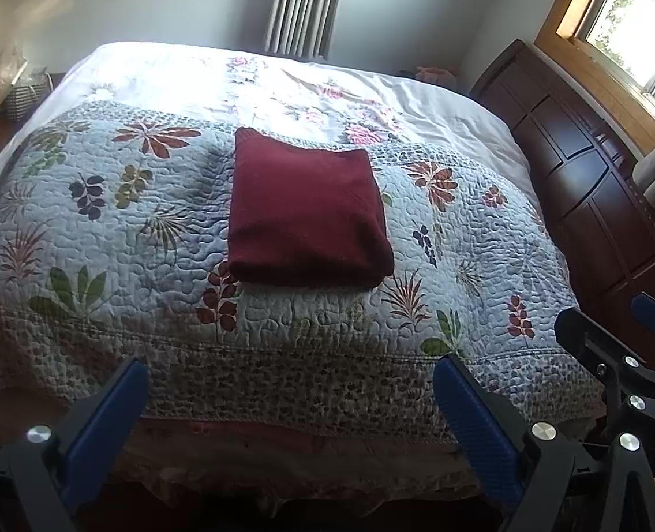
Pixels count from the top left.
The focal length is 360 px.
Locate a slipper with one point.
Not found.
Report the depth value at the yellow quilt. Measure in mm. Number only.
Can't see any yellow quilt.
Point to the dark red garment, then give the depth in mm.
(309, 210), 500 mm
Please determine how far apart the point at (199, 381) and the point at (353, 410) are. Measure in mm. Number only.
244
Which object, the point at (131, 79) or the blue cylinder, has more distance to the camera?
Not in this picture.
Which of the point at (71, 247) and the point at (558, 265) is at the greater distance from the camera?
point at (558, 265)
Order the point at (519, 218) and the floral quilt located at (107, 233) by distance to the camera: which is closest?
floral quilt located at (107, 233)
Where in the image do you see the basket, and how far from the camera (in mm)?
(26, 94), 1473 mm
